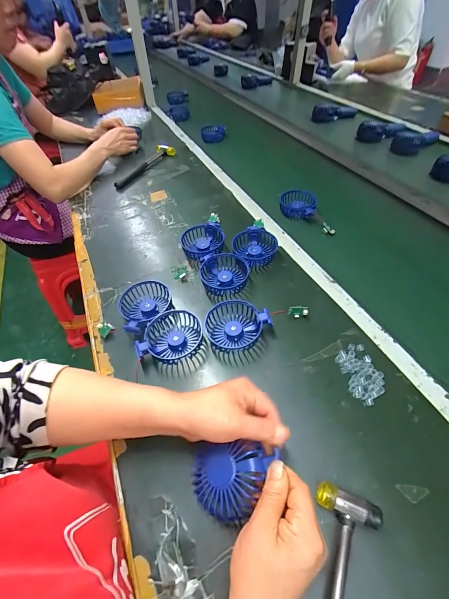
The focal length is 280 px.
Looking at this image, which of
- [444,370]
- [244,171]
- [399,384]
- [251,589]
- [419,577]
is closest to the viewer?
[251,589]

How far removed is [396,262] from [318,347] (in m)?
0.48

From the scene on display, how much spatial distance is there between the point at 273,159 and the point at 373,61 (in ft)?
2.32

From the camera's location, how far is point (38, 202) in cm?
78.8

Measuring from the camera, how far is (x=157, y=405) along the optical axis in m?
0.30

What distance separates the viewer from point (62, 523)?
0.25 m

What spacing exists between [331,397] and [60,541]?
12.87 inches

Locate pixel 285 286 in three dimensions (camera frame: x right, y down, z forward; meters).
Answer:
(0.112, -0.024, 0.507)

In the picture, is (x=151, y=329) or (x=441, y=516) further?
(x=151, y=329)

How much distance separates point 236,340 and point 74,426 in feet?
0.78

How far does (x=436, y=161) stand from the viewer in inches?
29.45

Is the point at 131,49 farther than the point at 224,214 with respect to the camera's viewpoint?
Yes

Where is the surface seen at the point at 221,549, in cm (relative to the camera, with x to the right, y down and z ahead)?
(-0.3, 26.3, 29.1)

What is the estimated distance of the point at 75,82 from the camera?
3.494ft

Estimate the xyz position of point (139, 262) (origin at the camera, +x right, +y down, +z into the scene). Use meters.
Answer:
(-0.175, -0.076, 0.570)

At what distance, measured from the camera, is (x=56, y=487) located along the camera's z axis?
10.84 inches

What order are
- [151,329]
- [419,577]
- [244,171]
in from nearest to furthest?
[419,577], [151,329], [244,171]

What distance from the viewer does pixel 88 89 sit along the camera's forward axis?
1070mm

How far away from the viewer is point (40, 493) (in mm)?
254

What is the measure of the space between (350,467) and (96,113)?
135.2 centimetres

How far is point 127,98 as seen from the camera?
41.65 inches

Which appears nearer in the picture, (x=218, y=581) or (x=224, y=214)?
(x=218, y=581)

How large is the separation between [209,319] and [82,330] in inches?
35.48
